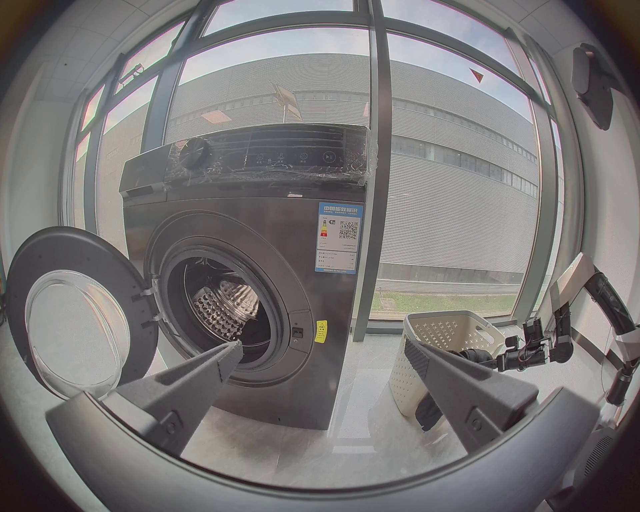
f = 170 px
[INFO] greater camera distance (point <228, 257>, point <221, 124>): Point <221, 124>
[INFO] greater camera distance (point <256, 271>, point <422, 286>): Point <422, 286>
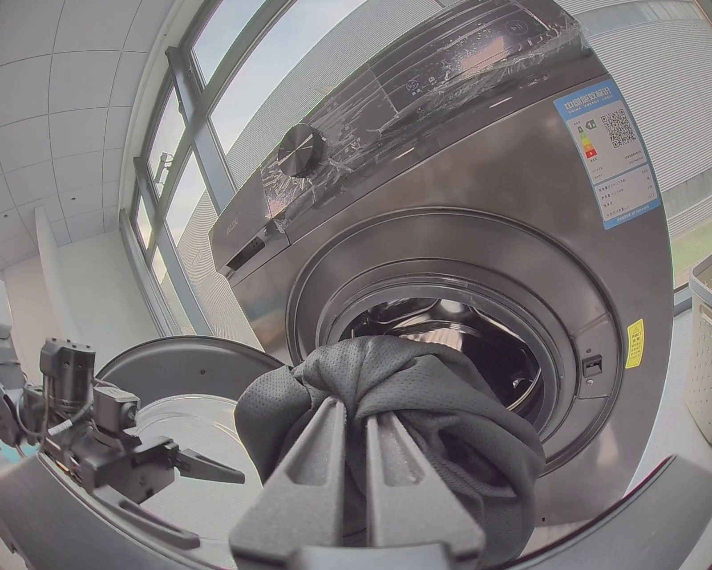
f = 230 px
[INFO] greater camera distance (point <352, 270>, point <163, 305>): Point <163, 305>
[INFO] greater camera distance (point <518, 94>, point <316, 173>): Point <316, 173>
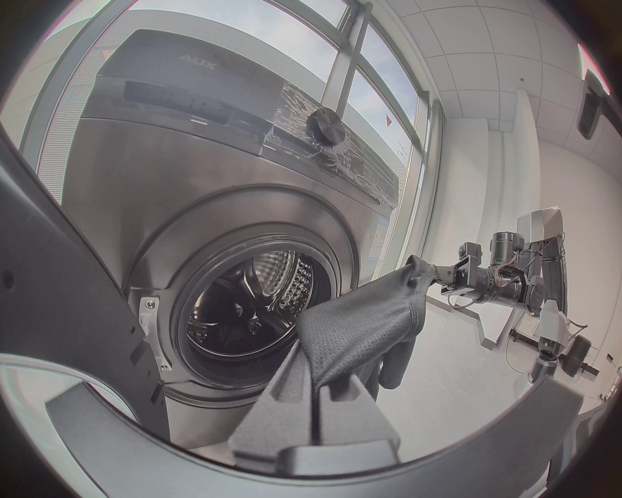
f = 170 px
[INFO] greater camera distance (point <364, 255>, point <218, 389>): Point <364, 255>
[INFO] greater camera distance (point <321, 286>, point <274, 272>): Point <274, 272>
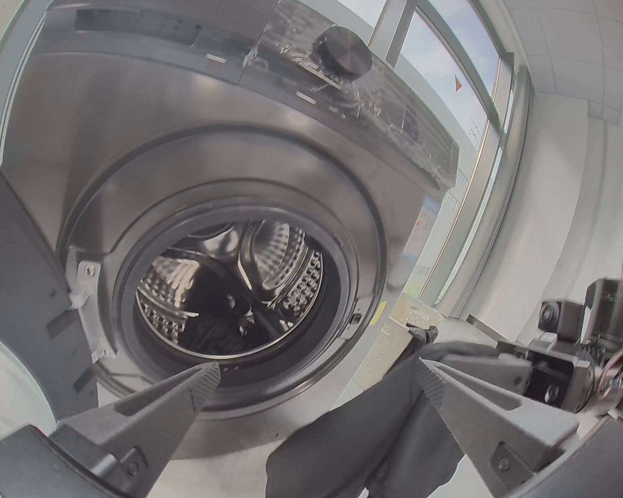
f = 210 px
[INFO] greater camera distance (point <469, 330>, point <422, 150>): Point <469, 330>
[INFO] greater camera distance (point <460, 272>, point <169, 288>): Point <460, 272>
